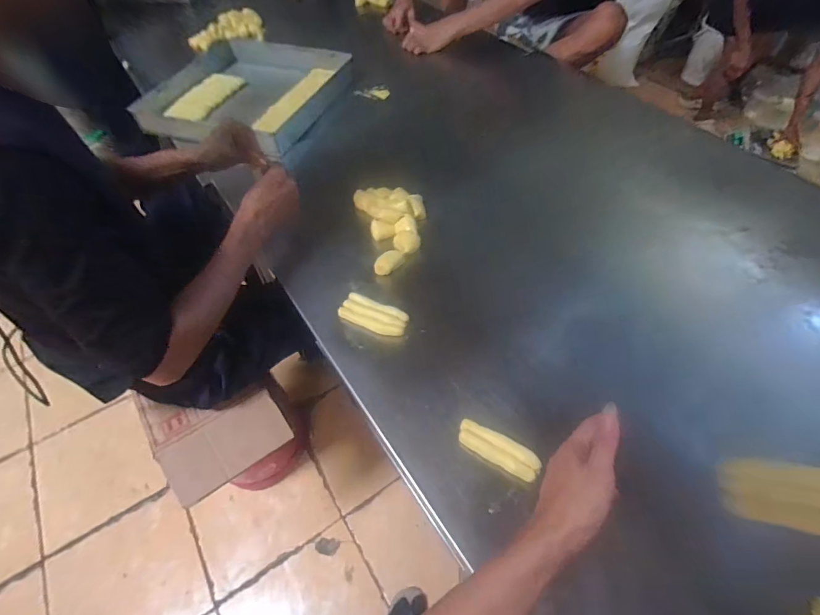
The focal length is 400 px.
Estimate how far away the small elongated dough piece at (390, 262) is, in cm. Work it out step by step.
Opposite edges: (375, 273), (402, 252)
Actual span ≈ 6.0 cm
Span in pixels = √((402 - 375)² + (273 - 252)²) = 34 px
Distance = focal length × actual span / span in pixels = 400 × 6.0 / 34 = 70.6 cm
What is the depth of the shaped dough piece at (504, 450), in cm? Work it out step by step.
Opposite edges: (459, 427), (540, 473)
Actual span ≈ 11.9 cm
Span in pixels = √((540 - 459)² + (473 - 427)²) = 93 px
Distance = focal length × actual span / span in pixels = 400 × 11.9 / 93 = 51.2 cm
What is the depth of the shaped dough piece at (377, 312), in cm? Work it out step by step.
Opposite edges: (339, 306), (406, 330)
Actual span ≈ 11.3 cm
Span in pixels = √((406 - 339)² + (330 - 306)²) = 71 px
Distance = focal length × actual span / span in pixels = 400 × 11.3 / 71 = 63.7 cm
